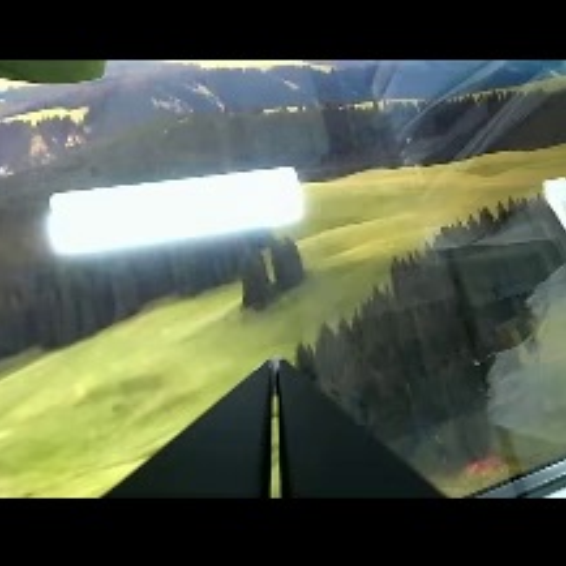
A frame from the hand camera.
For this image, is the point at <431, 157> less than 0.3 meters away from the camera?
no

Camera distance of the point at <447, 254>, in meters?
It's 0.661 meters away.

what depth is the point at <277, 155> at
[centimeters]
It's about 62.6 centimeters away.

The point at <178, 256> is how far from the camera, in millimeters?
Approximately 559 millimeters.

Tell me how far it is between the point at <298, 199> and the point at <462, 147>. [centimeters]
22.0 centimeters

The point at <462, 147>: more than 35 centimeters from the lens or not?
yes

